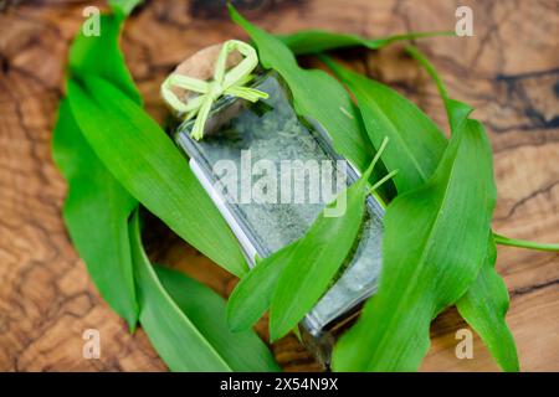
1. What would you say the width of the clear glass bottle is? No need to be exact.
55 millimetres.
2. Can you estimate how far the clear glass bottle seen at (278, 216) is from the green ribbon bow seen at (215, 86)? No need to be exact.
61 millimetres.
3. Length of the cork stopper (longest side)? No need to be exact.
32 millimetres.
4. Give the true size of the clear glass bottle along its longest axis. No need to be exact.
106 millimetres.
